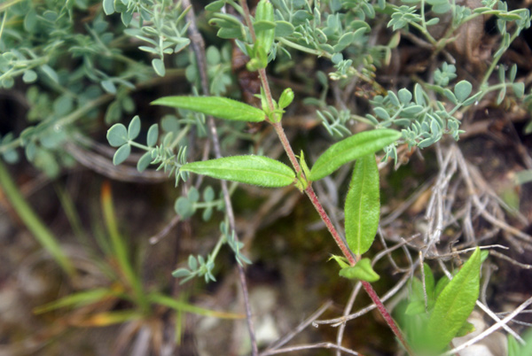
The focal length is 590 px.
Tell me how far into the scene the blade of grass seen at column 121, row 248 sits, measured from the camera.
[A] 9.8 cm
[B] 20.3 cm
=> B
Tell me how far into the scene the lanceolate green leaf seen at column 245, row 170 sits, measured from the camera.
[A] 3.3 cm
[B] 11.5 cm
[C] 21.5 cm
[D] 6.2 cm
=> B
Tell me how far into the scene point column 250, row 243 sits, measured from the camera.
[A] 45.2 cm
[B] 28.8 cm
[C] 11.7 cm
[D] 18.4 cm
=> D
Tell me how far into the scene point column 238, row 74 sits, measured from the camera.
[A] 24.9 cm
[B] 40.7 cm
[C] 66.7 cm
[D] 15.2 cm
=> D
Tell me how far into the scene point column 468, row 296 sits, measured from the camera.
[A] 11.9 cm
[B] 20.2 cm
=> A
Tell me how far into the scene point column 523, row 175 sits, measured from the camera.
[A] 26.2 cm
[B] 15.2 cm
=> B
